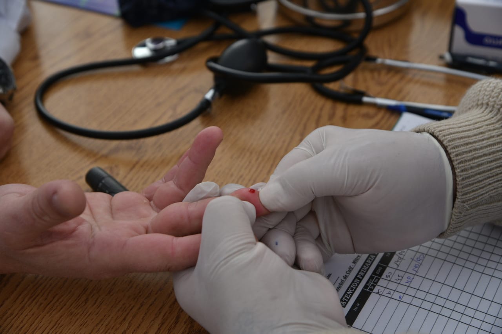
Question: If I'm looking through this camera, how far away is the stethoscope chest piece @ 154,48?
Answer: Close to 79.3 centimetres.

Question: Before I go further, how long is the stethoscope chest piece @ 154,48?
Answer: It's 4.9 centimetres long.

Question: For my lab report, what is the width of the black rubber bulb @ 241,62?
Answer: It measures about 4.2 centimetres.

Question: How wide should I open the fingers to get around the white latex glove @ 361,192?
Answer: roughly 9.1 centimetres

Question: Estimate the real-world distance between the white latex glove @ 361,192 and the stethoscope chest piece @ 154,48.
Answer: They're about 37.5 centimetres apart.

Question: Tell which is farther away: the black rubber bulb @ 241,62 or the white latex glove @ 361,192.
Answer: I think the black rubber bulb.

